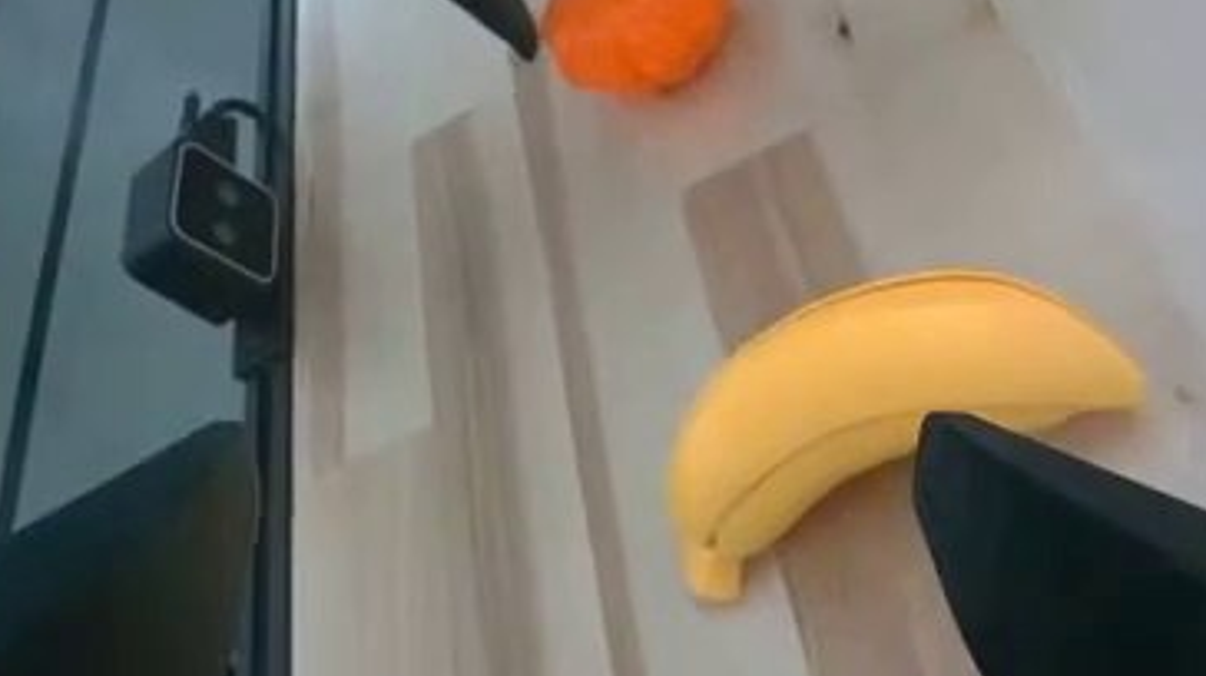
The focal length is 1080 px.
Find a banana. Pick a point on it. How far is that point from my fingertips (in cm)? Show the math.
Where the fingertips would meet: at (589, 453), depth ≈ 10.9 cm
Banana: at (879, 415), depth ≈ 20.8 cm
Forward = object depth - fingertip depth = 20.8 - 10.9 = 9.9 cm
Right of the fingertips ≈ 6.6 cm
Down from the fingertips ≈ 1.0 cm
Straight-line distance = √(forward² + right² + down²) = √(9.9² + 6.6² + 1.0²) = 11.9 cm
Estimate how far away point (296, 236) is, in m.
0.39
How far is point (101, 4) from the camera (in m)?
2.94
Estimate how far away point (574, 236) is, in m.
0.31
